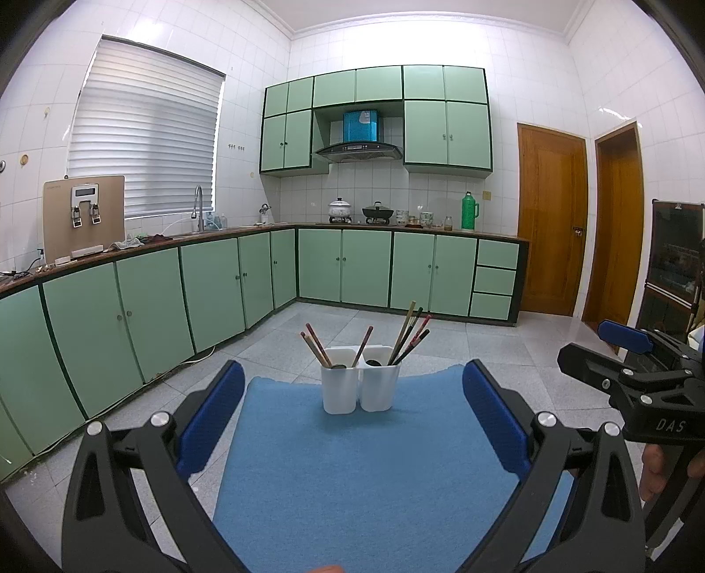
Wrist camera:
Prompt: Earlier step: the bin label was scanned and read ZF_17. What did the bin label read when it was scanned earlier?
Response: The bin label read ZF_17.

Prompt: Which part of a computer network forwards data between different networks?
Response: A router

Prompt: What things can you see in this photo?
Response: I can see green cabinets, a window with blinds, a faucet, pots on a stove, a range hood, a green flask, doors, white cups holding thin sticks, a blue cloth and black grippers.

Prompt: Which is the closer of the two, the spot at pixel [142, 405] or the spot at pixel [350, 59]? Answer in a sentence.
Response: Comparing the spot at pixel [142, 405] with the spot at pixel [350, 59], the nearer to the camera is the spot at pixel [142, 405].

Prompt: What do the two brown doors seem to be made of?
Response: Wood

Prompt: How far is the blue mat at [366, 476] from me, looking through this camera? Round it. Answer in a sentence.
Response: From the lens, the blue mat at [366, 476] is about 0.4 m away.

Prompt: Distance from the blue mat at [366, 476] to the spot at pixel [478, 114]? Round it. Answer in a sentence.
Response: The blue mat at [366, 476] lies at a distance from the spot at pixel [478, 114] of about 2.6 m.

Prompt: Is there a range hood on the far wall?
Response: Yes, there is a range hood on the far wall.

